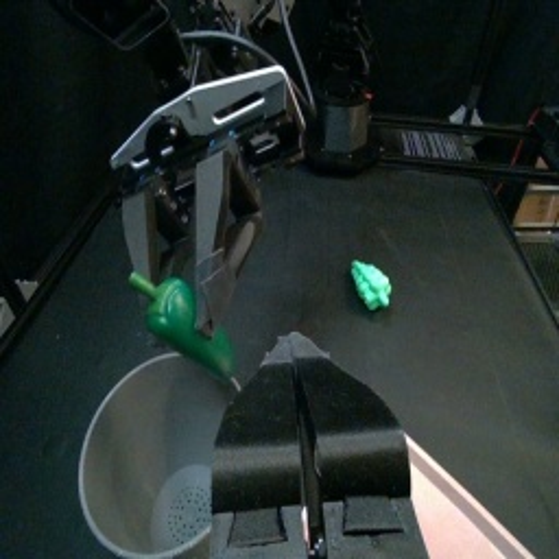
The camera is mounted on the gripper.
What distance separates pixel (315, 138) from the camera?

About 85.9 cm.

